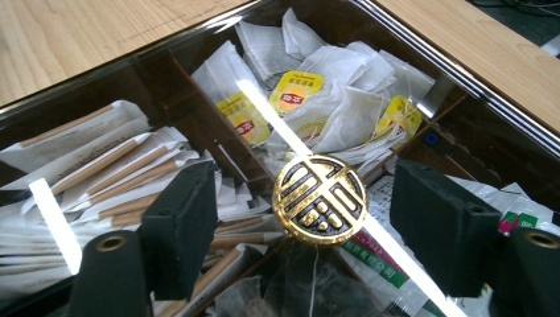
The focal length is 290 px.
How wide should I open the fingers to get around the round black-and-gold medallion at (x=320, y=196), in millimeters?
~32 mm
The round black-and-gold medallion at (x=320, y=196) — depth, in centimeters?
~9.7 cm
